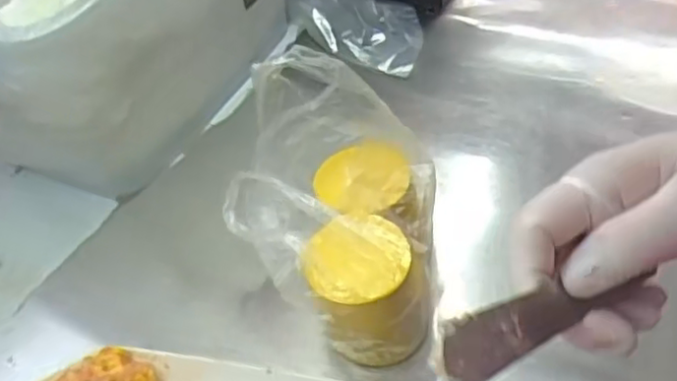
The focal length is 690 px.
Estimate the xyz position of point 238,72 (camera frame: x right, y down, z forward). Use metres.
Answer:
(-0.109, -0.130, 0.763)

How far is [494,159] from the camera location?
0.633 meters

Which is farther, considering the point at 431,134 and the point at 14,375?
the point at 431,134

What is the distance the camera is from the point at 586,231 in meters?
0.261

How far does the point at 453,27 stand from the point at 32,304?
0.502 meters

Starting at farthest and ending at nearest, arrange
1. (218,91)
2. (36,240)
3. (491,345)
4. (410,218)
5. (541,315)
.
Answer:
(218,91) > (36,240) > (410,218) > (541,315) > (491,345)

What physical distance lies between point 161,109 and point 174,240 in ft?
0.410

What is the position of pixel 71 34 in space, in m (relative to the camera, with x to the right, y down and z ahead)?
(-0.191, -0.112, 0.504)

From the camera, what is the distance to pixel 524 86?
0.679 metres

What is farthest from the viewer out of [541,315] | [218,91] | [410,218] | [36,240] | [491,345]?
[218,91]

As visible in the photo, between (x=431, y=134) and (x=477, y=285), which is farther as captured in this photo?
(x=431, y=134)

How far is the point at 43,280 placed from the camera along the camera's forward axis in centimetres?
59.5

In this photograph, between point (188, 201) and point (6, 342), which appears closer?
point (6, 342)

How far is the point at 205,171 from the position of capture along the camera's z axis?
693 millimetres

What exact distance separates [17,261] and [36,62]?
0.199 m

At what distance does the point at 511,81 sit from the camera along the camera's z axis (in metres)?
0.687

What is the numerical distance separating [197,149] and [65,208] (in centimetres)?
13.3

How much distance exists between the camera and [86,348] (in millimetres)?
555

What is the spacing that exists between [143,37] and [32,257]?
0.215m

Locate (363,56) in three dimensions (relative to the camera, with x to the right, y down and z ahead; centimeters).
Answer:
(2.7, -14.6, 74.8)

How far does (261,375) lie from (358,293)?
9.3cm

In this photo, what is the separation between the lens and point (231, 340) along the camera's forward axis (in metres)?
0.532

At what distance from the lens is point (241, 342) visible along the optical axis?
0.530m
